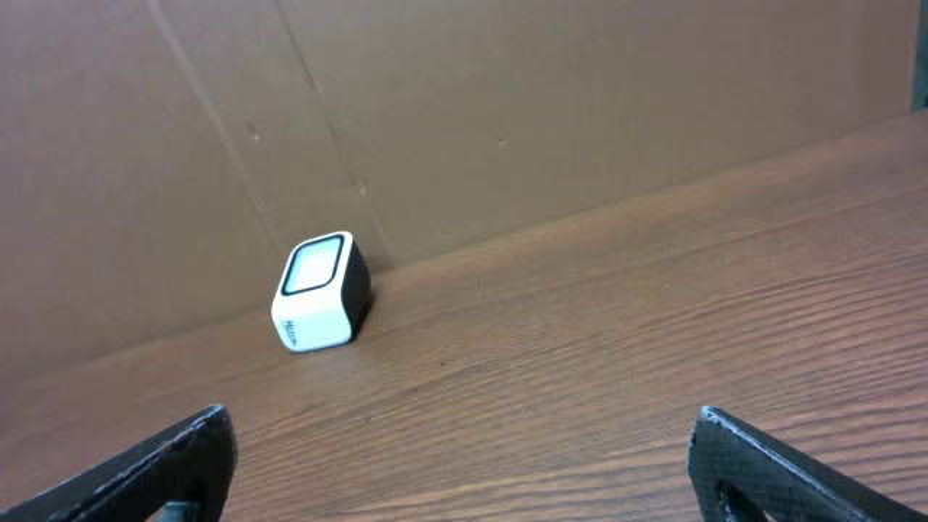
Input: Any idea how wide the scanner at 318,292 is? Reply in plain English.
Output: Edge to edge, the scanner at 318,292 spans 11.5 cm.
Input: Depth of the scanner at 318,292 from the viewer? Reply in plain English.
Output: The depth of the scanner at 318,292 is 50.9 cm.
